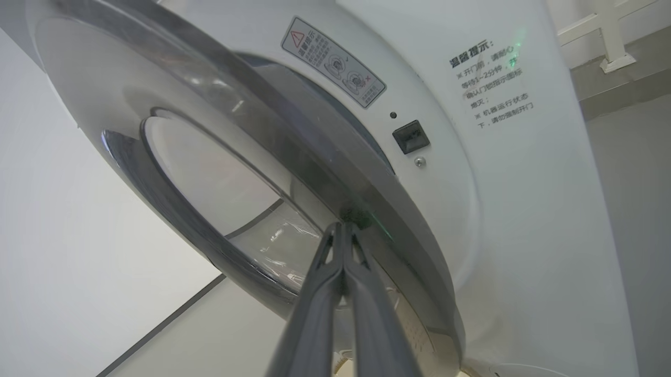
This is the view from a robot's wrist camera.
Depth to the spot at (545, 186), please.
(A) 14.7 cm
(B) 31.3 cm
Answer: A
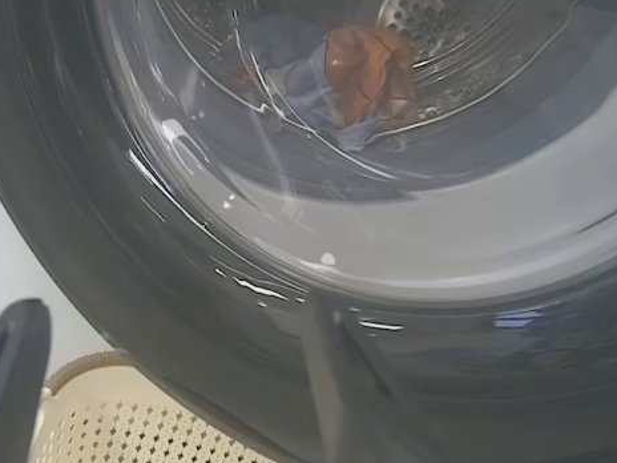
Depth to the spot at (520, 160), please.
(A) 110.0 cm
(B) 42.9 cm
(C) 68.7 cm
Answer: B
